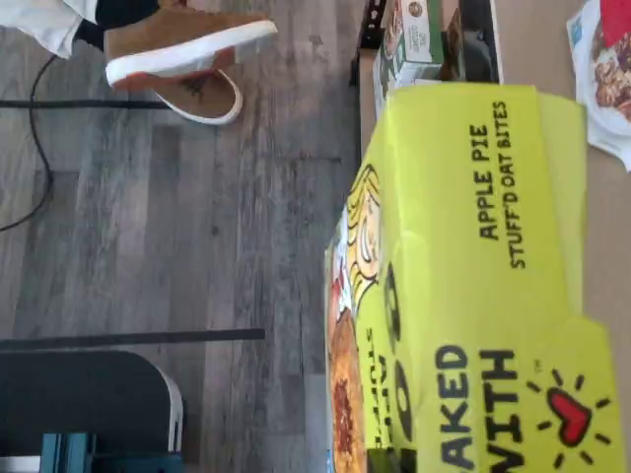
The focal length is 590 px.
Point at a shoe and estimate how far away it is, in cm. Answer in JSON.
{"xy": [180, 43], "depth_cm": 103.8}
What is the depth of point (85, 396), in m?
0.68
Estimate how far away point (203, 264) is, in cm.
109.0
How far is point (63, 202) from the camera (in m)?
1.11
